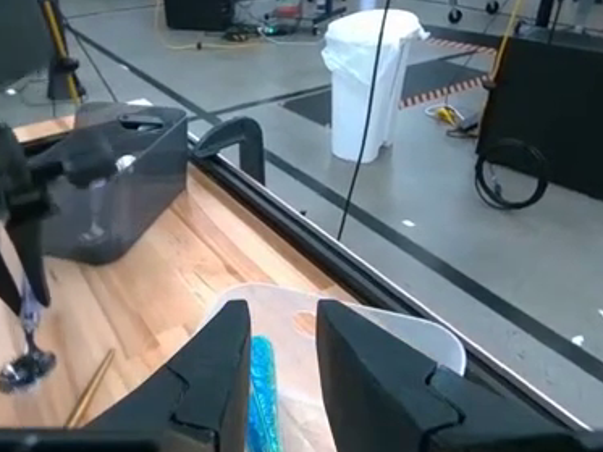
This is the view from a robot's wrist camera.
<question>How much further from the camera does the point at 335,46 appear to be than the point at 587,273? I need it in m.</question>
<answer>That's about 0.38 metres.</answer>
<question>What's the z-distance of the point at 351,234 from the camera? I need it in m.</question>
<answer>Maybe 1.96 metres.</answer>
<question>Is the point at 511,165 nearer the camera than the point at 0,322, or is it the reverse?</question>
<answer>The point at 0,322 is the nearer one.</answer>
